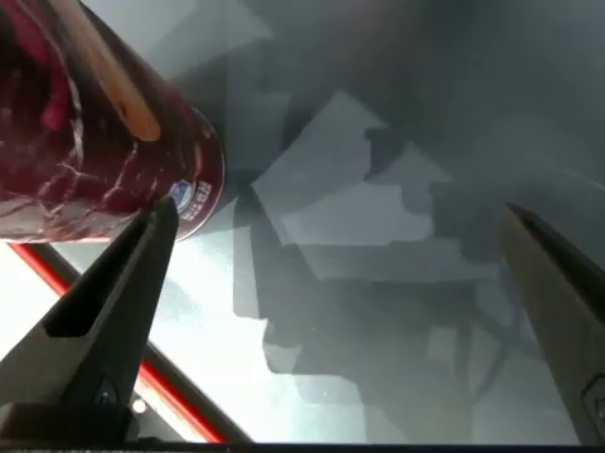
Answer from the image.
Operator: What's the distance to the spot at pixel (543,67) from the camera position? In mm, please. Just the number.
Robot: 201
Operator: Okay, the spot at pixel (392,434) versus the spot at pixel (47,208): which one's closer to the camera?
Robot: spot at pixel (47,208)
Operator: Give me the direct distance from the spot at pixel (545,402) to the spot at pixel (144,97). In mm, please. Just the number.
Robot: 199
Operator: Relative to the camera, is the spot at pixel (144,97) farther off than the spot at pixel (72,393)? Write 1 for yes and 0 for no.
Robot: 1
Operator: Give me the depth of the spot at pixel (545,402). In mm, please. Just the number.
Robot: 179
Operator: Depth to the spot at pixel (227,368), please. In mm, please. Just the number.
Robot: 185
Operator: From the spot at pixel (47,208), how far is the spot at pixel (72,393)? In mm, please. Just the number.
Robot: 41
